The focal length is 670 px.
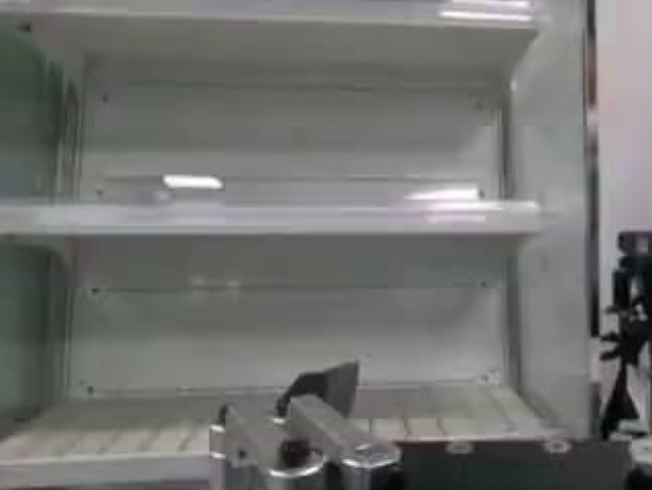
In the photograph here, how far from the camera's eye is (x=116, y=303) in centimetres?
145.4

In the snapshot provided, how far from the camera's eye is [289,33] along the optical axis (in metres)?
1.220

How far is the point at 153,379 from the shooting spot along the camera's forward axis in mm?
1447

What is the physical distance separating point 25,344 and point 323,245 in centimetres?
57.3

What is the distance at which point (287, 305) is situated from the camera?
144.4 cm

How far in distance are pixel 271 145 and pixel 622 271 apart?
0.794m

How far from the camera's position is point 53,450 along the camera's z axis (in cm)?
114.2

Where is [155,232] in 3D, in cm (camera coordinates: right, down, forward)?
(-25.0, -2.0, 108.1)

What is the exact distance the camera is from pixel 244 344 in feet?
4.741

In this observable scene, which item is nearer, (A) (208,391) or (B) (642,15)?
(A) (208,391)

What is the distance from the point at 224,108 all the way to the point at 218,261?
1.067ft

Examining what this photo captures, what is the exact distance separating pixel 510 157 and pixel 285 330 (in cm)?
60.6

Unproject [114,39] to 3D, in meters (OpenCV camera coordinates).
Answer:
(-0.374, -0.375, 1.293)

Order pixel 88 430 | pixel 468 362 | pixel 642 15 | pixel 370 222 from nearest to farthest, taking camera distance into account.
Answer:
pixel 370 222, pixel 88 430, pixel 468 362, pixel 642 15

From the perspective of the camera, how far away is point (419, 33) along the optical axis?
46.98 inches

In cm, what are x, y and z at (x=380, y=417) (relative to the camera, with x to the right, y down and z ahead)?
(10.2, 30.7, 121.0)

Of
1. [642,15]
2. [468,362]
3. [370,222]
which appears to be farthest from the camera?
[642,15]

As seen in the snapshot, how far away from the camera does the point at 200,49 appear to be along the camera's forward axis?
1.355 metres

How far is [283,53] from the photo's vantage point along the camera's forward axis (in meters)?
1.363

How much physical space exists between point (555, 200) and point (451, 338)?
1.485 feet

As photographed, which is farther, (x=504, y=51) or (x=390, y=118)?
(x=390, y=118)

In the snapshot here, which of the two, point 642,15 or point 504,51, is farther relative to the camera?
point 642,15

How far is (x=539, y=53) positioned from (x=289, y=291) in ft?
2.286
